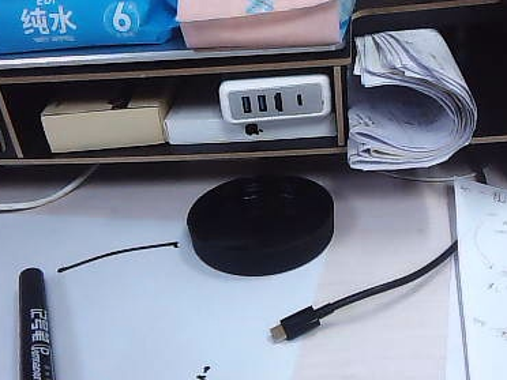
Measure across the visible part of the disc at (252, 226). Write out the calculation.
Physical span ≈ 9.8 cm
Edges: (187, 226), (333, 226)
Span in the image = 333 - 187 = 146 px
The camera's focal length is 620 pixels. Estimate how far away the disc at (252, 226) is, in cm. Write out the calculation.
Distance from the camera = focal length * physical span / span in the image = 620 * 9.8 / 146 = 41.6 cm
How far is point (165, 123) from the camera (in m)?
0.460
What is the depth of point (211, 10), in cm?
39.4
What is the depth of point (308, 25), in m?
0.397
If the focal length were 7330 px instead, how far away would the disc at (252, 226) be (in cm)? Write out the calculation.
Distance from the camera = focal length * physical span / span in the image = 7330 * 9.8 / 146 = 492.0 cm
